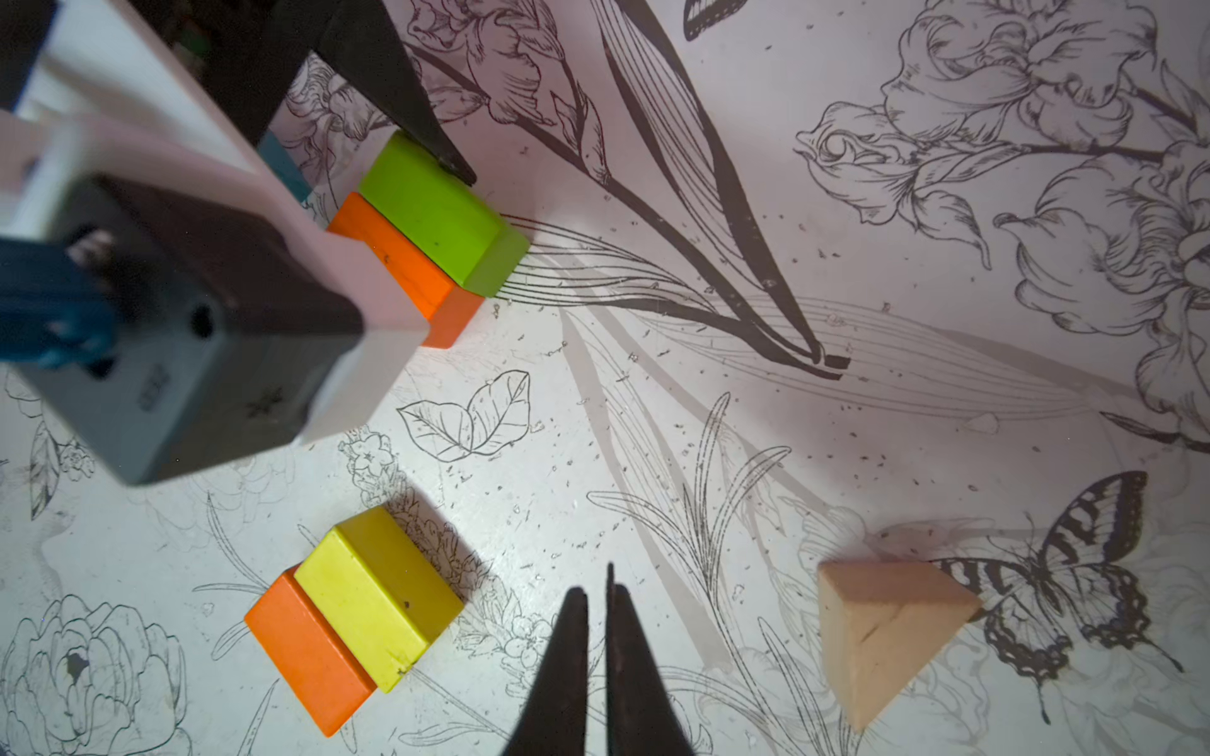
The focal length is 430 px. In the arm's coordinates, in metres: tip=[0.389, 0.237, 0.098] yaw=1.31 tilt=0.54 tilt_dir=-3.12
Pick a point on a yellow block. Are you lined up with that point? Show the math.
Yellow block: at (384, 600)
Going straight down, the gripper lands at: (630, 510)
Error right in the image ≈ -0.095 m
Error up in the image ≈ -0.031 m
Image right, in the arm's axes = (cos(yaw), sin(yaw)) = (cos(1.31), sin(1.31)) = (0.258, 0.966)
Image up, in the arm's axes = (-sin(yaw), cos(yaw)) = (-0.966, 0.258)
Move = error right * image right + error up * image up = -0.095 * (0.258, 0.966) + (-0.031) * (-0.966, 0.258) = (0.005, -0.100) m
Goal = tip + move = (0.389, 0.237) + (0.005, -0.100) = (0.394, 0.137) m
Length of the move = sqrt(0.005^2 + (-0.100)^2) = 0.100 m
Lined up (within 0.02 m)? 0.100 >= 0.02, so no
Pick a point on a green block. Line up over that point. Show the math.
Green block: at (460, 232)
Going straight down, the gripper lands at: (630, 510)
Error right in the image ≈ -0.063 m
Error up in the image ≈ 0.104 m
Image right, in the arm's axes = (cos(yaw), sin(yaw)) = (cos(1.31), sin(1.31)) = (0.258, 0.966)
Image up, in the arm's axes = (-sin(yaw), cos(yaw)) = (-0.966, 0.258)
Move = error right * image right + error up * image up = -0.063 * (0.258, 0.966) + 0.104 * (-0.966, 0.258) = (-0.117, -0.034) m
Goal = tip + move = (0.389, 0.237) + (-0.117, -0.034) = (0.272, 0.203) m
Length of the move = sqrt((-0.117)^2 + (-0.034)^2) = 0.122 m
Lined up before the move (within 0.02 m)? 0.122 >= 0.02, so no
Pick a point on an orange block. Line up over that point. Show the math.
Orange block: at (321, 670)
Going straight down, the gripper lands at: (630, 510)
Error right in the image ≈ -0.124 m
Error up in the image ≈ -0.060 m
Image right, in the arm's axes = (cos(yaw), sin(yaw)) = (cos(1.31), sin(1.31)) = (0.258, 0.966)
Image up, in the arm's axes = (-sin(yaw), cos(yaw)) = (-0.966, 0.258)
Move = error right * image right + error up * image up = -0.124 * (0.258, 0.966) + (-0.060) * (-0.966, 0.258) = (0.026, -0.135) m
Goal = tip + move = (0.389, 0.237) + (0.026, -0.135) = (0.415, 0.102) m
Length of the move = sqrt(0.026^2 + (-0.135)^2) = 0.137 m
Lined up before the move (within 0.02 m)? 0.137 >= 0.02, so no
